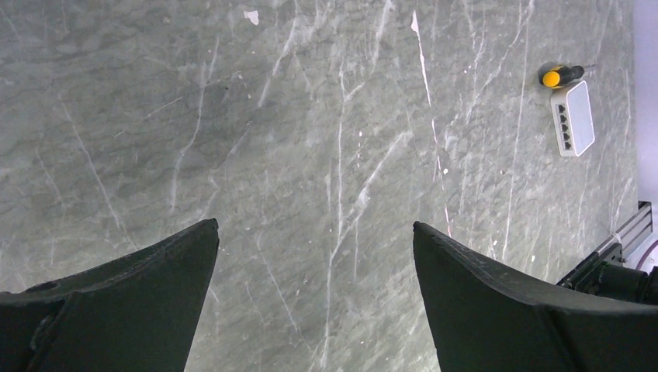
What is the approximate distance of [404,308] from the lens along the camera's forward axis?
368 mm

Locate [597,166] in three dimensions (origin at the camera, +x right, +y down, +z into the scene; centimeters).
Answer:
(49.1, -4.0, 60.2)

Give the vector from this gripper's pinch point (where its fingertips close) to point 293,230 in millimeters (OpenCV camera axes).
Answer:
(-24, 19, 142)

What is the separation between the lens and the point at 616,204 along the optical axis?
0.659m

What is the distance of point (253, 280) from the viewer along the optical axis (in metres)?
0.275

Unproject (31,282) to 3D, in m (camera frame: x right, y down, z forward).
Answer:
(-0.180, 0.057, 0.201)

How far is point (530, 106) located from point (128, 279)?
534 millimetres

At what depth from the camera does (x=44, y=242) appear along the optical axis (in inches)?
8.01

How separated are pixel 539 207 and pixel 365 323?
13.58 inches

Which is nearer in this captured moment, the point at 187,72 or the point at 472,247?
the point at 187,72

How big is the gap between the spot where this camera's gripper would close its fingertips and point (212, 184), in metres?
0.134

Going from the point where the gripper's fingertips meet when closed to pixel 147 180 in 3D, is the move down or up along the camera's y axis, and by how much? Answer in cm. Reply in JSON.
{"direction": "up", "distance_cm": 2.2}

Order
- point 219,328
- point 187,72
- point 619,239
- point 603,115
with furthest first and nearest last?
1. point 619,239
2. point 603,115
3. point 219,328
4. point 187,72

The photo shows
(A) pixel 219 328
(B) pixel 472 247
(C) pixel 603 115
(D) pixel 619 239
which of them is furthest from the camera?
(D) pixel 619 239

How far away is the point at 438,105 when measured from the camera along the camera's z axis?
0.374 metres

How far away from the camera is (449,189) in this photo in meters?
0.394

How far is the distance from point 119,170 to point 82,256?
0.059 m

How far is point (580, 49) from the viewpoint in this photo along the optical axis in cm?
54.0

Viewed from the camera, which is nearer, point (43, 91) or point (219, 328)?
point (43, 91)

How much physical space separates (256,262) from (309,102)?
0.143 m

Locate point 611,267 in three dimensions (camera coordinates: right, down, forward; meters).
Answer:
(0.512, 0.144, 0.598)

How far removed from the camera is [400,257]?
0.360 meters

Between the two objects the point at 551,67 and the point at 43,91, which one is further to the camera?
the point at 551,67

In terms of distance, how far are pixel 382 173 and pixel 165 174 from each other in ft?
0.651

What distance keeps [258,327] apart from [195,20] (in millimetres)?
244

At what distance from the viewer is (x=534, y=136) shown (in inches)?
19.00

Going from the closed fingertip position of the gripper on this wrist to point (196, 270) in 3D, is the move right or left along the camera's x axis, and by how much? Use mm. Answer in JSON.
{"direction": "left", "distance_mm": 44}
